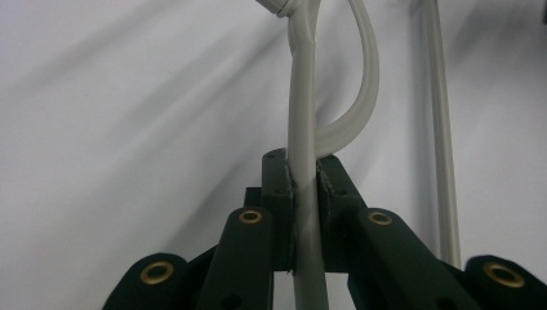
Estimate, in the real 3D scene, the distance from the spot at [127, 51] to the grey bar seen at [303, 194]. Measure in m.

0.159 m

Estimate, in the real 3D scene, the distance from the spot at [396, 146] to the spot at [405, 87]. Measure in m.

0.045 m

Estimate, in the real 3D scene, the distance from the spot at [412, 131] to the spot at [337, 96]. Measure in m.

0.048 m

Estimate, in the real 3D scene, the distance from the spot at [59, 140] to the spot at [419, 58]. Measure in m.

0.224 m

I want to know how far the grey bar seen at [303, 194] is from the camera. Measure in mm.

78 mm

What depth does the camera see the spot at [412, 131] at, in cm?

16.5 cm

